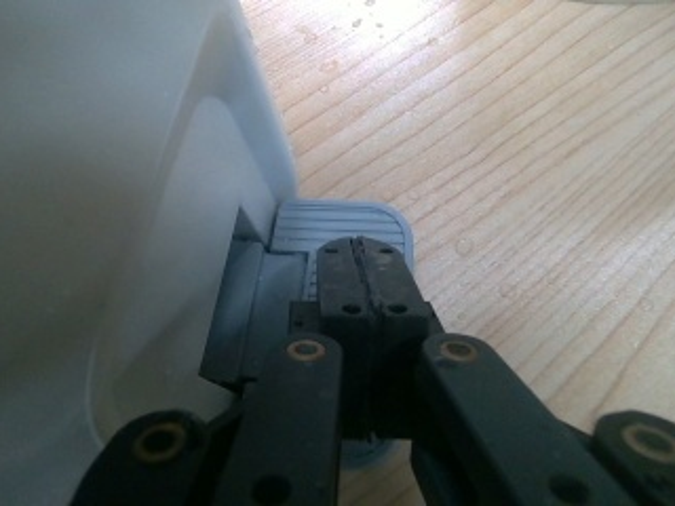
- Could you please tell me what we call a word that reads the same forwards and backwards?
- A palindrome
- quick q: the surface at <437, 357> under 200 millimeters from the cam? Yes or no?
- Yes
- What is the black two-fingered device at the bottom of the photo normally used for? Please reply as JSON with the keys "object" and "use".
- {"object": "robotic gripper", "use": "grasping and holding objects"}
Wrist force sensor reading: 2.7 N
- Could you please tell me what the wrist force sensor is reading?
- 2.7 N
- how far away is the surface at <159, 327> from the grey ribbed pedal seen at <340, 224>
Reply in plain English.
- About 57 millimeters, straight-line.
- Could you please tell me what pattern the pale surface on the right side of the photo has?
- Wood grain lines
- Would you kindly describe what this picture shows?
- A black gripper with its fingers together reaches over a grey-blue ridged piece at the base of a pale, smooth plastic object on a light wooden surface.
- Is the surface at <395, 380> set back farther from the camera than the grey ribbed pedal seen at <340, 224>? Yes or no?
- No
